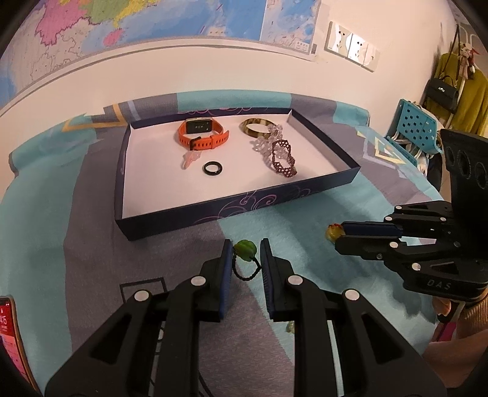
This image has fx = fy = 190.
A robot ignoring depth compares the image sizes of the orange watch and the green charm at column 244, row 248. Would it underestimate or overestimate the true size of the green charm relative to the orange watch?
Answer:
overestimate
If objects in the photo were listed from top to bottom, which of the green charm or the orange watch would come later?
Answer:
the green charm
